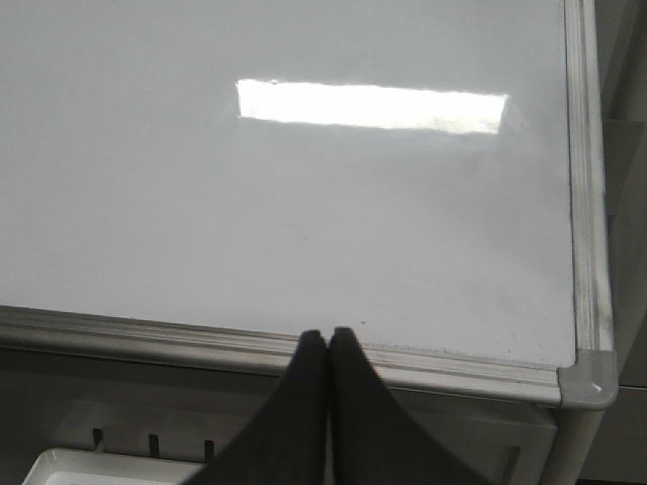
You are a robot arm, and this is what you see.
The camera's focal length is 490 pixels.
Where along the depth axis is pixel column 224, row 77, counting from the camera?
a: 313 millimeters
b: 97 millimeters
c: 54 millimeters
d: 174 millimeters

a

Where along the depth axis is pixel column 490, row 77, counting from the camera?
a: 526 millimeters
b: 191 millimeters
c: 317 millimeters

c

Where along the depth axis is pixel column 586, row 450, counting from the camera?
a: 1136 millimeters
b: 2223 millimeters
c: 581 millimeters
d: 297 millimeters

d

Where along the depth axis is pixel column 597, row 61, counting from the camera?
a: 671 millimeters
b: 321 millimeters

b

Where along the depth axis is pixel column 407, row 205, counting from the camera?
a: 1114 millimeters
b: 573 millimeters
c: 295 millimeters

c

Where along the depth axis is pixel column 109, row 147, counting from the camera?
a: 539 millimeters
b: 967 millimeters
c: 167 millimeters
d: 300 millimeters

d

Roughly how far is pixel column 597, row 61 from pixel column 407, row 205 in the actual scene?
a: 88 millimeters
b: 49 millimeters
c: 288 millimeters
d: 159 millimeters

d

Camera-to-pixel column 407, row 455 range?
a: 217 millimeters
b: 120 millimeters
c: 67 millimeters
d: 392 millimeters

c

